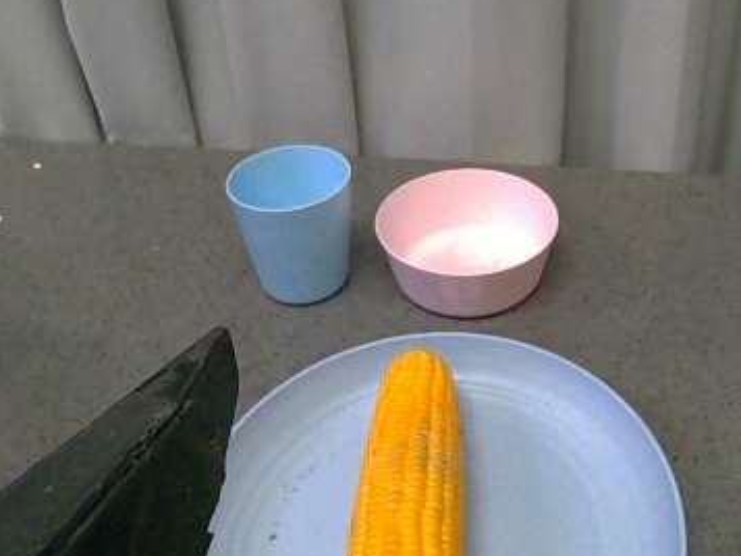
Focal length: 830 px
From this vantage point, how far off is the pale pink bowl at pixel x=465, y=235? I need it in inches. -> 23.1 inches
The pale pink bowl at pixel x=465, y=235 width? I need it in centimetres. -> 11.2 centimetres
